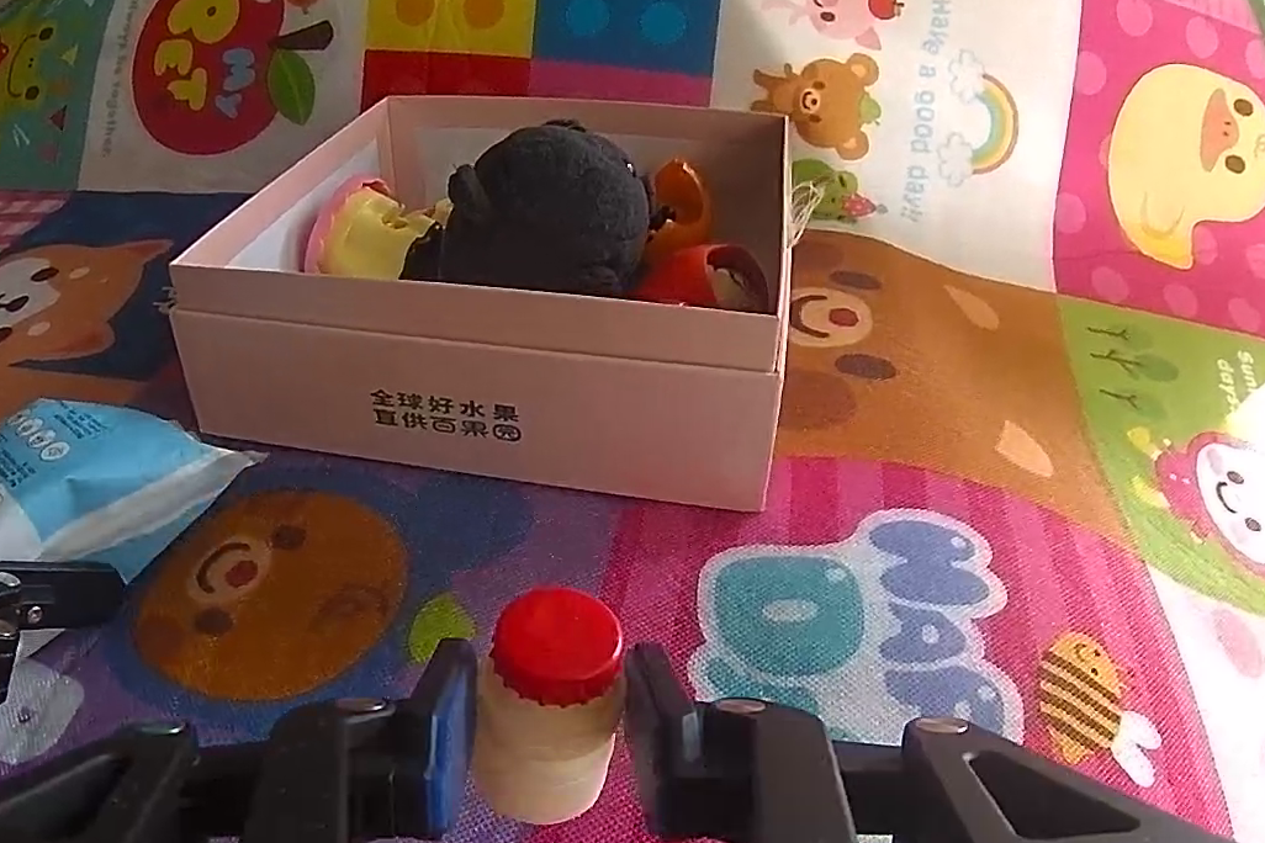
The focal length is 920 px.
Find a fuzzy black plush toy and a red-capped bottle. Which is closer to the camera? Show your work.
Fuzzy black plush toy: pixel (550, 210), depth ≈ 30.9 cm
Red-capped bottle: pixel (550, 677), depth ≈ 12.1 cm
Depths: 12.1 < 30.9
Answer: red-capped bottle
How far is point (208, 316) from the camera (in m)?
0.287
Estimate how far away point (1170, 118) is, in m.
0.405
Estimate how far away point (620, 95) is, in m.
0.475
